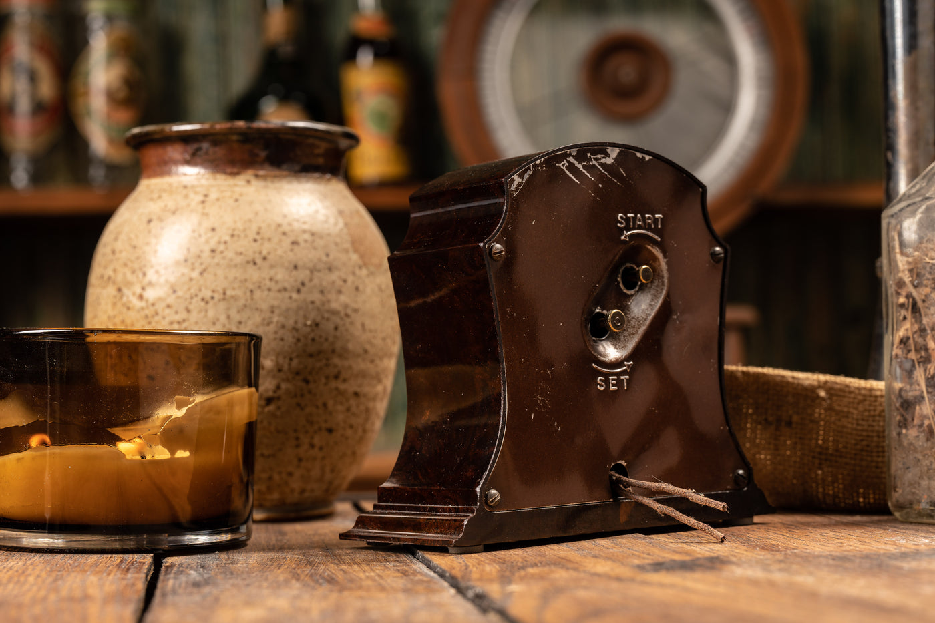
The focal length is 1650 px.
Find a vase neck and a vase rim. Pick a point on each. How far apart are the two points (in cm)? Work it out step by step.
Vase neck: pixel (241, 148), depth ~ 80.0 cm
Vase rim: pixel (243, 128), depth ~ 79.6 cm
Offset in the image plane ~ 0.9 cm
Depth offset = 80.0 - 79.6 = 0.4 cm
Distance = sqrt(offset in the image plane**2 + depth offset**2) = sqrt(0.9**2 + 0.4**2) = 1.0 cm
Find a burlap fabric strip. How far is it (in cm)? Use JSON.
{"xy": [810, 437], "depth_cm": 78.3}
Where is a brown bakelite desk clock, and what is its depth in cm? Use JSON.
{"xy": [558, 352], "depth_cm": 69.2}
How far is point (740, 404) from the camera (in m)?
0.796
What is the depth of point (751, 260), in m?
1.397
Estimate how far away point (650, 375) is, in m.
0.722
